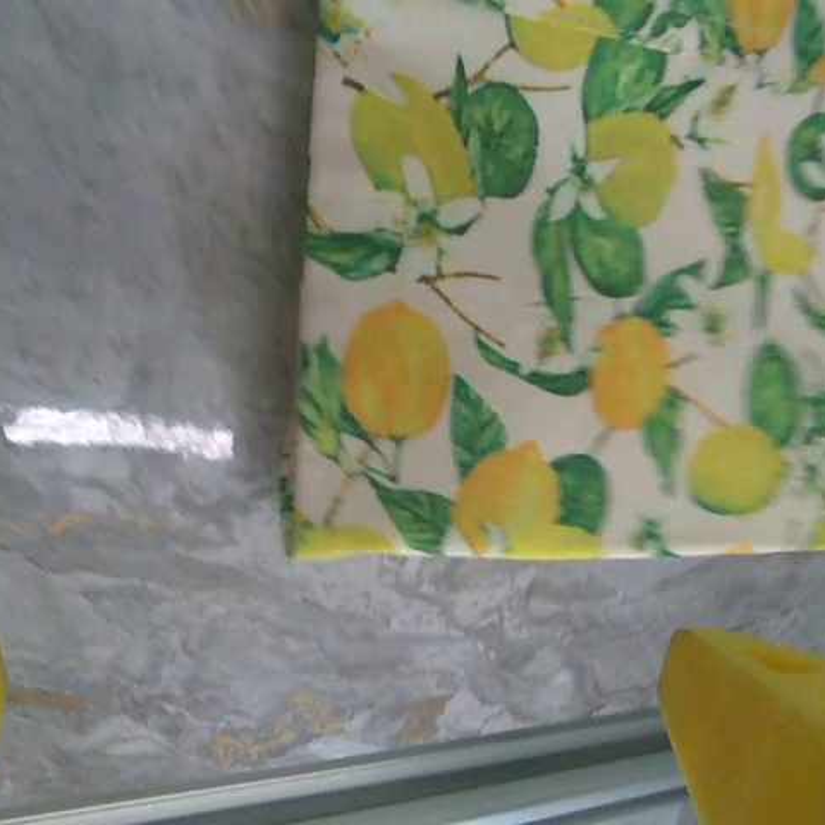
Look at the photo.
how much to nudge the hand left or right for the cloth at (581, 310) right 5.2 cm
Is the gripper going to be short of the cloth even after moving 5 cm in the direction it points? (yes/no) yes
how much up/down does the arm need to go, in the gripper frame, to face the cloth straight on up 3.1 cm
